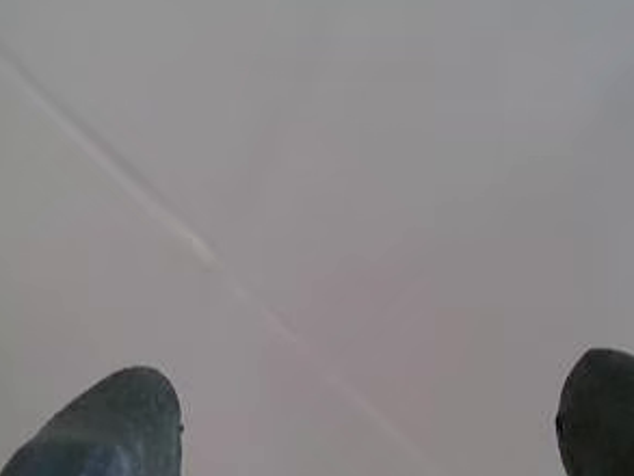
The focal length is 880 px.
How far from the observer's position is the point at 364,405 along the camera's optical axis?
25.1 centimetres

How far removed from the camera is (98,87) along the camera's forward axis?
0.271 metres

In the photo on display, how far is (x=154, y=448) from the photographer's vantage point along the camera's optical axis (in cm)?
8.0

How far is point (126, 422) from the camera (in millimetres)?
78

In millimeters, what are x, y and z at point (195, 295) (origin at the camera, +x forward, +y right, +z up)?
(279, -39, -19)

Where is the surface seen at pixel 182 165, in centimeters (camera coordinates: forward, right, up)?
(26.2, -4.0, 2.1)

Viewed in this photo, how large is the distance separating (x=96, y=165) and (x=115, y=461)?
22.4 cm

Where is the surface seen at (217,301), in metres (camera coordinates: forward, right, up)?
(0.274, -0.031, -0.020)

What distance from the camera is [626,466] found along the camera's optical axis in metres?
0.079

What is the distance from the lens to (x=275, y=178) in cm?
24.3

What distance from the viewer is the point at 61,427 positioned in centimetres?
7.6

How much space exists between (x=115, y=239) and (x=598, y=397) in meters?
0.223

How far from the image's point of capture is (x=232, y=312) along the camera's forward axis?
27.2 cm

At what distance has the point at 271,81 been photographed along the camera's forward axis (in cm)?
23.2
